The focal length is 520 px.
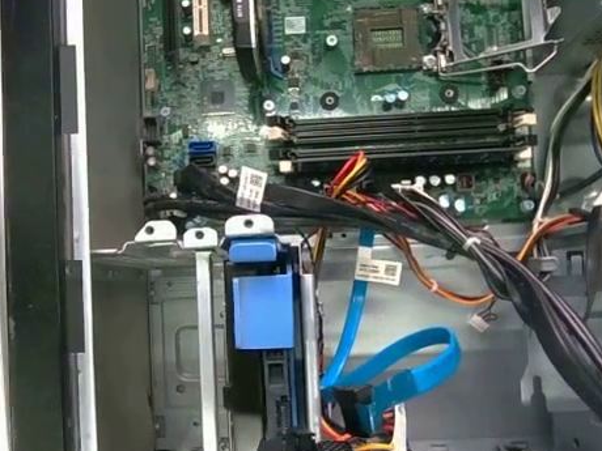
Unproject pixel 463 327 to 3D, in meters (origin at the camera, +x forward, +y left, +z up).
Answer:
(0.345, -0.107, -0.068)

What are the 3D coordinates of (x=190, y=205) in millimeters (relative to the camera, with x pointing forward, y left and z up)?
(281, 60, 10)

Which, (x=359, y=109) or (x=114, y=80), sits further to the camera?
(x=359, y=109)

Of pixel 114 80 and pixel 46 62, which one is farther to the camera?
pixel 114 80

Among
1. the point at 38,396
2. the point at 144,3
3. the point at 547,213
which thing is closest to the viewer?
the point at 38,396

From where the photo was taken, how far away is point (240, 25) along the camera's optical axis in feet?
0.914

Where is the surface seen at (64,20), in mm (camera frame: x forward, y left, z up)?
(187, 85, 74)

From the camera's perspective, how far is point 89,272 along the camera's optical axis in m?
0.180

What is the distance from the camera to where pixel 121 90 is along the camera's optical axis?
0.287 meters

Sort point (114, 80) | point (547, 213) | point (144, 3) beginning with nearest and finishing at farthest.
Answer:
point (114, 80) < point (547, 213) < point (144, 3)

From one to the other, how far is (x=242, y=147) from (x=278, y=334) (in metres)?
0.181

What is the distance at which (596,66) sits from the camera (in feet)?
1.108

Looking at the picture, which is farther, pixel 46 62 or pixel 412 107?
pixel 412 107

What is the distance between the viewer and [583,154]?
1.154 feet

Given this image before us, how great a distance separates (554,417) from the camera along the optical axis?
32.7 centimetres

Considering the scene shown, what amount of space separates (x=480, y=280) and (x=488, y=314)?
0.074ft

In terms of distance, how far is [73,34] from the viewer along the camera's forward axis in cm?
18.8

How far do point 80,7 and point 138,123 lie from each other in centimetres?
13.5

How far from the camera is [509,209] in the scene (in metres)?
0.340

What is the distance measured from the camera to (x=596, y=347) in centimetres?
23.4

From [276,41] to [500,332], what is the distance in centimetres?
24.2

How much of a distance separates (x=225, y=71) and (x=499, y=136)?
0.179m

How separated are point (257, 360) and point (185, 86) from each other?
0.218 m
